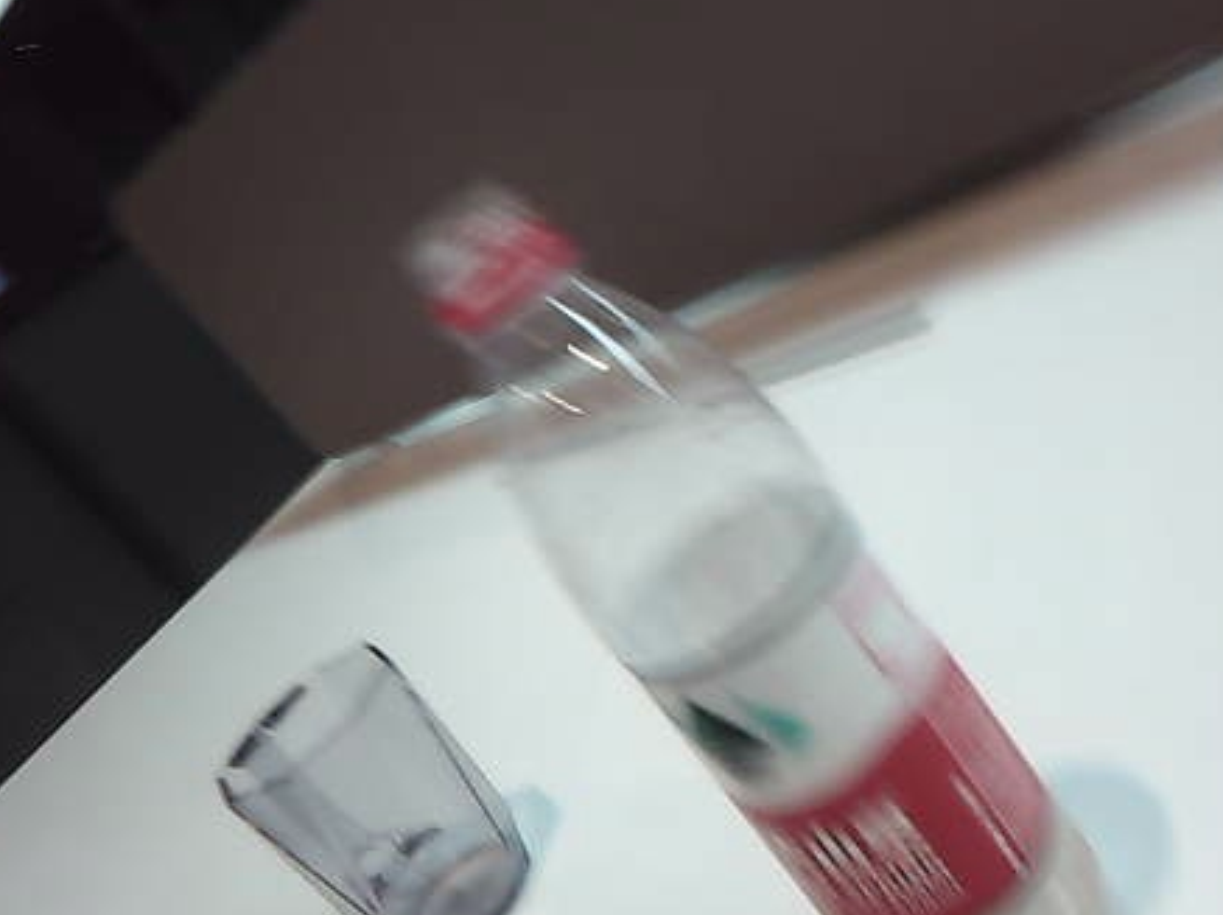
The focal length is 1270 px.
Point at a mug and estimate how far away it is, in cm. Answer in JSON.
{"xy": [384, 804], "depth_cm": 46.0}
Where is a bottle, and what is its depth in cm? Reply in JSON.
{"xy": [801, 714], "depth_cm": 26.8}
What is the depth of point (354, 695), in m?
0.510
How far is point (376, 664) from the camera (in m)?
0.487
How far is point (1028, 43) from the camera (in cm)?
69.1
